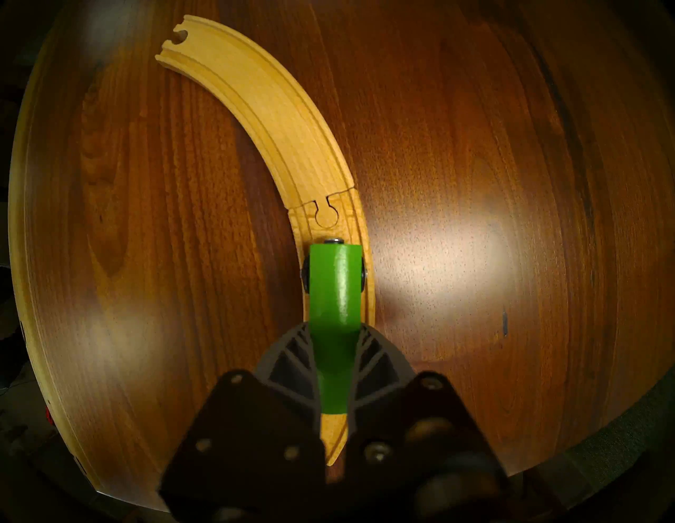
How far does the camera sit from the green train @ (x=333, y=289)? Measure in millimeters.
116 mm.

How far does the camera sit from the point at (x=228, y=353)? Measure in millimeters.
157 mm.

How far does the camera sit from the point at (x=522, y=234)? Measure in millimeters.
147 mm.

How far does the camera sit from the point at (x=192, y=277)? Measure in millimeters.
155 mm.

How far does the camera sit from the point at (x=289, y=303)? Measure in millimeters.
154 mm.

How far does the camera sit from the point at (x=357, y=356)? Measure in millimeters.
97 mm.

